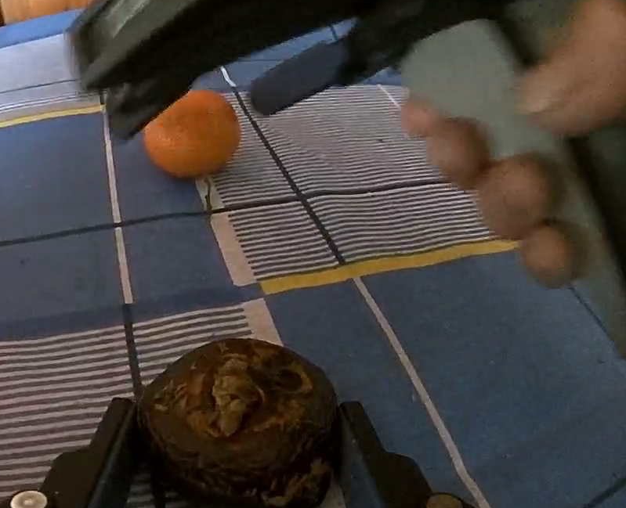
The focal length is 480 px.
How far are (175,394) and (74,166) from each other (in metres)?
0.15

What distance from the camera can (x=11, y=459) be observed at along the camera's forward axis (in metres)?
0.10

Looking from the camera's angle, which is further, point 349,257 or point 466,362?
point 349,257

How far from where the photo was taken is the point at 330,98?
0.28m

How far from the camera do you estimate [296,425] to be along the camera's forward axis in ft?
0.32

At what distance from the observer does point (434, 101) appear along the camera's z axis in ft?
0.32

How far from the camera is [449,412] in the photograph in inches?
5.15

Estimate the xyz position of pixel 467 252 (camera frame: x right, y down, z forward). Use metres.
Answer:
(0.063, -0.001, 0.188)

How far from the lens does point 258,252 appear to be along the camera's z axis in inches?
6.77

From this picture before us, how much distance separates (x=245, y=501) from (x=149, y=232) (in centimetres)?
11.3

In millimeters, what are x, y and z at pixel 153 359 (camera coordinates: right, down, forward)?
(-46, 31, 131)

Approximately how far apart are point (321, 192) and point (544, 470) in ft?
0.46

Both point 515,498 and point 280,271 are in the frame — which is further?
point 280,271

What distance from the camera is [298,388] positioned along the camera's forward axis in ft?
0.34

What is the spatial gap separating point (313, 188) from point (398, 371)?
0.10m

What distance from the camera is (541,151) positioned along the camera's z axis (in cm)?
8.6

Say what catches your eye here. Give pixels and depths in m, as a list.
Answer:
- orange (193, 131): 0.183 m
- blue checked cloth (3, 209): 0.171 m

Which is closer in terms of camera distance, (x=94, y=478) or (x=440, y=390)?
(x=94, y=478)
